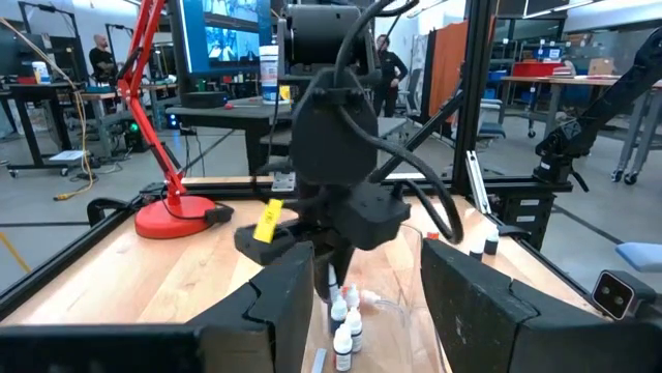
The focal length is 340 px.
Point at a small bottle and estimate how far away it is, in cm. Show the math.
Position in the image: (338, 309)
Opposite edges: (335, 330), (341, 296)
Size in pixels = √((341 − 335)² + (330 − 296)²) = 35 px
Real size ≈ 3.4 cm
Depth = focal length × real size ÷ size in pixels = 340 × 3.4 ÷ 35 = 33.0 cm
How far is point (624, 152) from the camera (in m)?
3.146
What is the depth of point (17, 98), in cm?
314.8
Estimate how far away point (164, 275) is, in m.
0.476
